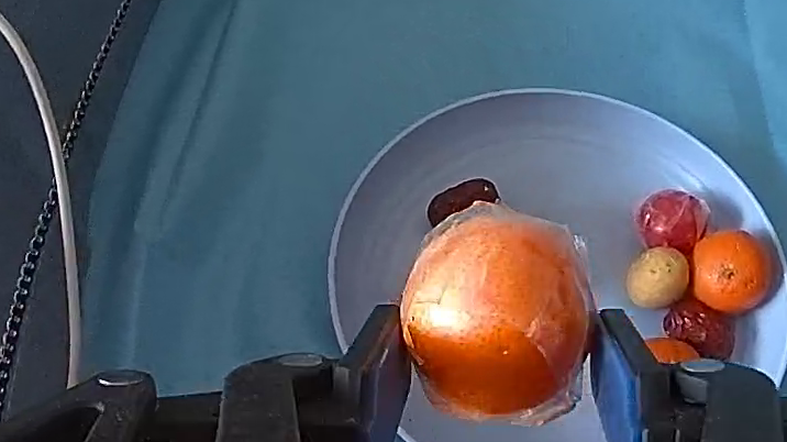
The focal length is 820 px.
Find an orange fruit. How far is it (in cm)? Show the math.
Position in the image: (733, 269)
Edge pixels: (731, 312), (734, 230)
Span in the image = √((734 − 731)² + (312 − 230)²) = 82 px
True span ≈ 3.6 cm
Distance = focal length × true span ÷ span in the image = 820 × 3.6 ÷ 82 = 36.0 cm
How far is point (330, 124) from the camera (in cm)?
39.2
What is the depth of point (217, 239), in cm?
34.0
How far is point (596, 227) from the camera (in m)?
0.371
